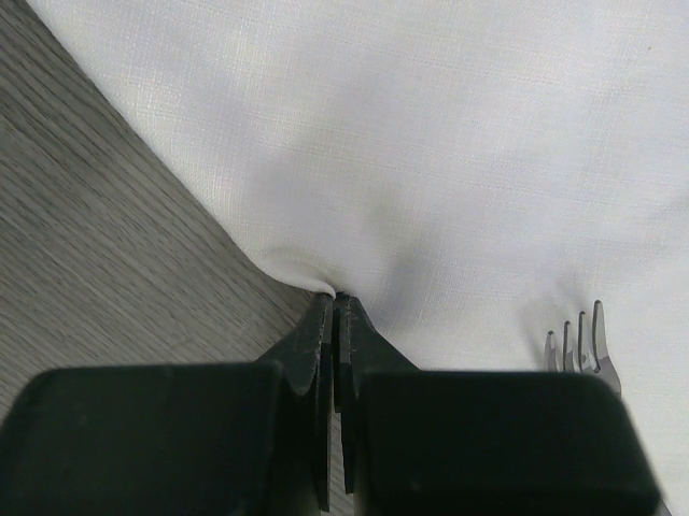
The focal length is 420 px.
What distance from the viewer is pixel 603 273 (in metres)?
0.151

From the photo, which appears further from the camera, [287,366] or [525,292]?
[525,292]

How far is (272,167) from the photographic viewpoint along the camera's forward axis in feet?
0.467

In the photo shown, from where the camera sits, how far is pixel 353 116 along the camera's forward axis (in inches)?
5.53

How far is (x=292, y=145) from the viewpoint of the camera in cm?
14.1

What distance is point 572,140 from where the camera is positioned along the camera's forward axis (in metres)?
0.143

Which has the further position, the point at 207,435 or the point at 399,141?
the point at 399,141

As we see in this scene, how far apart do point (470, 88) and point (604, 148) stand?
0.051 metres

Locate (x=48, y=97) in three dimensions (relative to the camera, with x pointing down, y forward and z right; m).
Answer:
(-0.052, 0.136, -0.097)

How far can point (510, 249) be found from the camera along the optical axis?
14.9 centimetres

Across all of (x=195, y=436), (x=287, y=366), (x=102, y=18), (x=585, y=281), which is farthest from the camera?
(x=585, y=281)

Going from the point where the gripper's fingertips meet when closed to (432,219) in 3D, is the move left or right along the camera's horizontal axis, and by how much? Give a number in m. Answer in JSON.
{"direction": "right", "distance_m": 0.033}

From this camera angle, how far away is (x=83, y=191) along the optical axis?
0.141 m

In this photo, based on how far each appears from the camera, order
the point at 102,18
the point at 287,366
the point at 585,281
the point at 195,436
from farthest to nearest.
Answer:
the point at 585,281, the point at 102,18, the point at 287,366, the point at 195,436

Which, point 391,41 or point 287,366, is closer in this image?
point 287,366

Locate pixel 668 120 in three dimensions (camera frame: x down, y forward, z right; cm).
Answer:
(-4.6, 14.2, 10.9)

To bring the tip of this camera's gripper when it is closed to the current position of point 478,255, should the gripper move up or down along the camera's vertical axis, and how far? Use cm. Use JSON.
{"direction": "up", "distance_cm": 1.9}

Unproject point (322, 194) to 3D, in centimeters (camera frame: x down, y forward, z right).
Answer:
(-2.2, 14.5, -0.8)

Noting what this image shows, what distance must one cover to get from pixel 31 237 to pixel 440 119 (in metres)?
0.144

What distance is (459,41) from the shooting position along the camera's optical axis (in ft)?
0.451

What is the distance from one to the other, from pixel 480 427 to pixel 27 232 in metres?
0.163

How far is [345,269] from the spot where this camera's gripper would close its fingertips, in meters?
0.014

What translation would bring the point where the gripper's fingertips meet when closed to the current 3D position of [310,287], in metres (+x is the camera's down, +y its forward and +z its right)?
(-0.007, 0.000, -0.010)

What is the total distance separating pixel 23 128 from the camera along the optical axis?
0.137 m

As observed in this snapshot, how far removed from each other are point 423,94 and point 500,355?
3.88 inches

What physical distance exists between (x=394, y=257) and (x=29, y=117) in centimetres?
13.0
